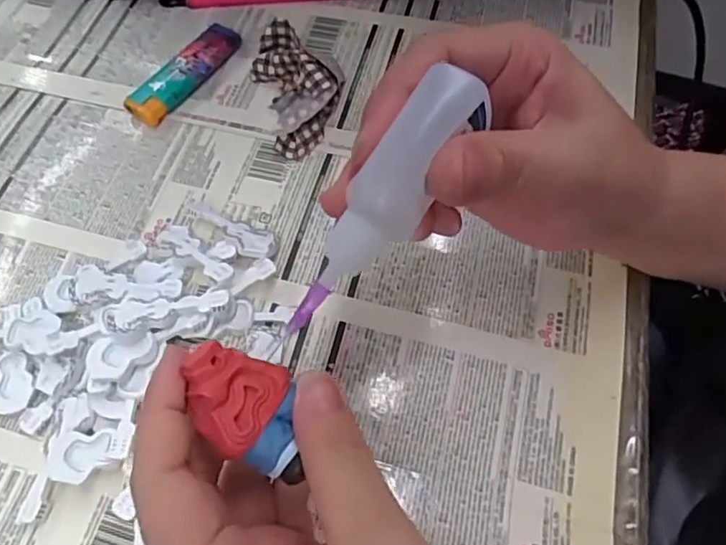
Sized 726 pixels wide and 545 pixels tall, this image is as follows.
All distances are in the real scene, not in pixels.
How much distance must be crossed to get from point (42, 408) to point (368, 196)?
0.572ft

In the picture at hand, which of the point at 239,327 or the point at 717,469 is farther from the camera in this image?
the point at 717,469

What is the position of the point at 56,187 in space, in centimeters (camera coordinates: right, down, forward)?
(-15.9, -4.4, 28.6)

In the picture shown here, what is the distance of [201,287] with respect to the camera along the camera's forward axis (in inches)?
10.40

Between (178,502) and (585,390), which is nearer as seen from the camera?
(178,502)

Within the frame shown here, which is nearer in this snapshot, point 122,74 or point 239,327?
point 239,327

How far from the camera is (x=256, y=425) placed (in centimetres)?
17.1

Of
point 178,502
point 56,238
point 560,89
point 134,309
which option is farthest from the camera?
point 56,238

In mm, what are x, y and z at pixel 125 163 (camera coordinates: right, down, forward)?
(-125, -58, 293)

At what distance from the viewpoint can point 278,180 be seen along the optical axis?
29.0cm

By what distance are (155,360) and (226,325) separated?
33 millimetres

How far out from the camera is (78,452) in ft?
0.729

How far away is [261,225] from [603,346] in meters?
0.164

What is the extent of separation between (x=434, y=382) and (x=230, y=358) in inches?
4.06

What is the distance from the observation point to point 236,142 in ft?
0.990

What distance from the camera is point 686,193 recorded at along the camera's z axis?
0.217 m

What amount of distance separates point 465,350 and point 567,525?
7.5 centimetres

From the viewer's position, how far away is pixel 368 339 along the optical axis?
25.5 centimetres

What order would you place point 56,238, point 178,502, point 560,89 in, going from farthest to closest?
point 56,238 > point 560,89 > point 178,502

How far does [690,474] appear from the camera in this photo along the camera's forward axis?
0.342 m

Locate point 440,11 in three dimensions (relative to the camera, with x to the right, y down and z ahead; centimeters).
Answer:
(4.7, -16.1, 35.0)

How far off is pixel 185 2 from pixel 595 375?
1.035ft

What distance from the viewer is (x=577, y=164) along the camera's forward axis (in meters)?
0.172
